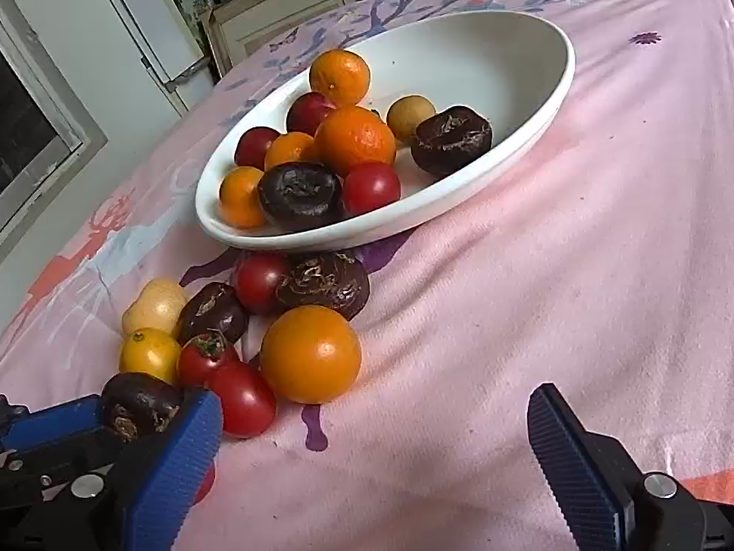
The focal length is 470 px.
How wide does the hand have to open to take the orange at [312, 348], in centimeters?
3.7 centimeters wide.
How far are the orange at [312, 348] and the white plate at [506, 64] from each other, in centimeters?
Around 23.8 centimeters.
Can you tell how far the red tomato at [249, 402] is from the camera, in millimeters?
Roughly 170 millimeters from the viewpoint.
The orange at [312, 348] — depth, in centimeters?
The depth is 15.9 centimeters.
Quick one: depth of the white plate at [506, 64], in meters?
Somewhere near 0.289 meters.
